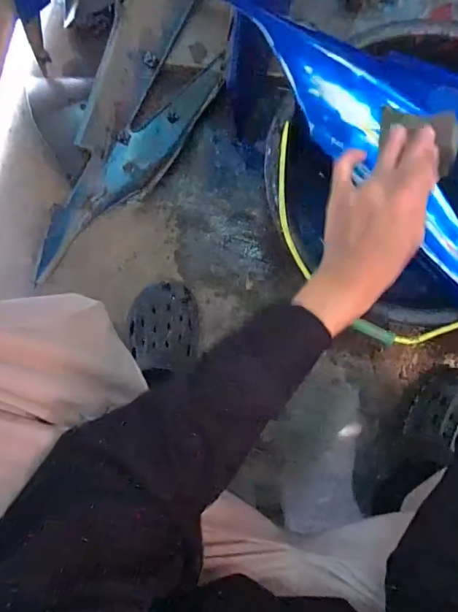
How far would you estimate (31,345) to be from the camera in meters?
0.40

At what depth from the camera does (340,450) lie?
27.48 inches

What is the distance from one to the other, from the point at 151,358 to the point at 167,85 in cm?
46.1

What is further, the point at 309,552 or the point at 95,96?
the point at 95,96

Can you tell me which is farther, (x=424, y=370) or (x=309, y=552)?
(x=424, y=370)

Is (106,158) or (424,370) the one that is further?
(106,158)

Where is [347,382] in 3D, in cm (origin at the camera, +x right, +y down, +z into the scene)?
(19.4, 12.5, 69.8)

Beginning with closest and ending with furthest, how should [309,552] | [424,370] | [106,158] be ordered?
[309,552]
[424,370]
[106,158]

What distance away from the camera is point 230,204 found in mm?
722

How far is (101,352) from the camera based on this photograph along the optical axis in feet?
1.64

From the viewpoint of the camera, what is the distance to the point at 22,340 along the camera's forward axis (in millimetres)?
395

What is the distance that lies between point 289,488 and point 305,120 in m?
0.55

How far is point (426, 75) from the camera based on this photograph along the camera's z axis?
424 millimetres

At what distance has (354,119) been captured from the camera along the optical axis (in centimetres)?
43.1

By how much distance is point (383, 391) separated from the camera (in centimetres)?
68.5

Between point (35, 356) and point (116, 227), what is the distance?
386 mm

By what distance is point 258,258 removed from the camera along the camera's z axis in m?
0.71

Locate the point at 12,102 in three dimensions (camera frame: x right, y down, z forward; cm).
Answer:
(-38.6, -36.3, 76.1)

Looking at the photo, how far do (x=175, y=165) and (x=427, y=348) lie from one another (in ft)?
1.70

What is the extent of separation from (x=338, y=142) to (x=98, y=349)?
1.149 feet

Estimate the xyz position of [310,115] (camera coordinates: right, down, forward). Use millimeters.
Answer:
(88, -204, 458)

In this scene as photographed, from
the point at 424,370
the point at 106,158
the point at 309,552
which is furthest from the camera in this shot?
the point at 106,158

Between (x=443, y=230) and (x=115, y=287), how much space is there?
510mm
